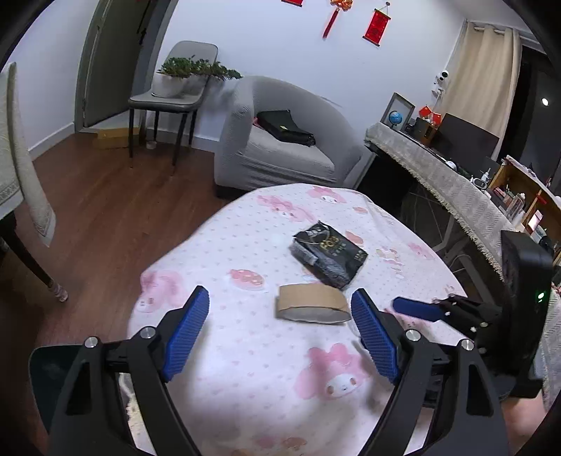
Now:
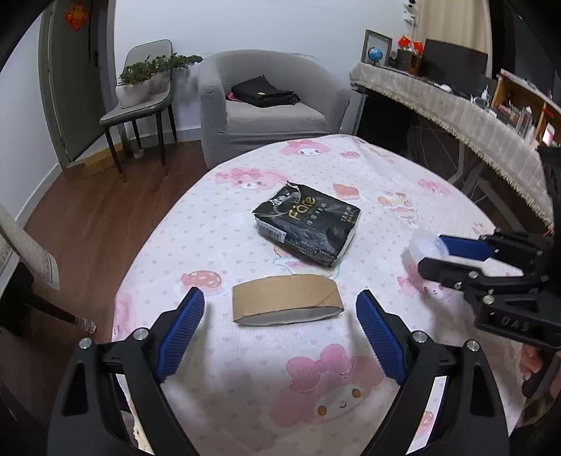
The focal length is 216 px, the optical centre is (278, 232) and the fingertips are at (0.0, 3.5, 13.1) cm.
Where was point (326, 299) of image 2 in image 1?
[344, 307]
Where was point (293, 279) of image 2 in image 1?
[325, 289]
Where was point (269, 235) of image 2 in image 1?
[301, 256]
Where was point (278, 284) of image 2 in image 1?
[316, 290]
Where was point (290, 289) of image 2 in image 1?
[322, 295]
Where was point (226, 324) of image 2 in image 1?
[266, 314]
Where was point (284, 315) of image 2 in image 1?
[311, 314]
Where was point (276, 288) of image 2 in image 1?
[314, 292]
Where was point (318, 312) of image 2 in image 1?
[335, 316]
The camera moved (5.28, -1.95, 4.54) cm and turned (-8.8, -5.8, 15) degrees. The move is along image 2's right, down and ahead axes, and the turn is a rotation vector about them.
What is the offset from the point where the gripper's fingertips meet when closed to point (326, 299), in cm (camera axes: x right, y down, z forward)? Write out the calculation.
Same point in image 1: (344, 307)
Lens distortion: too large to triangulate
Depth ≈ 11.4 cm
Right of the camera ≈ 2.7 cm
Down from the camera ≈ 3.7 cm
Offset = (right, down, depth) − fingertips = (2.7, 3.7, 11.4) − (0.0, 3.5, 13.1) = (2.7, 0.2, -1.7) cm
Between the fingers? maybe
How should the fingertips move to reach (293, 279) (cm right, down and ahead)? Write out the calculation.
Same point in image 1: (325, 289)
Lens distortion: small
Without the rotation = (325, 289) rotated by (8.8, 5.8, -15) degrees = (356, 239)
Disparity in x = 356 − 293 = 63 px
Pixels from centre = 356 − 278 = 78 px
Depth = (focal length × move right − pixels from centre × move ahead) ÷ disparity = (216 × 5.28 − 78 × 4.54) ÷ 63 = (1140.48 − 354.12) ÷ 63 = 786.36 ÷ 63 = 12.5 cm
Right of the camera = (x − centre x) × depth ÷ focal length = (293 − 278) × 12.5 ÷ 216 = 0.9 cm
Down from the camera = (y − centre y) × depth ÷ focal length = (279 − 232) × 12.5 ÷ 216 = 2.7 cm
Offset = (right, down, depth) − fingertips = (0.9, 2.7, 12.5) − (0.0, 3.5, 13.1) = (0.9, -0.8, -0.6) cm
Between the fingers? yes
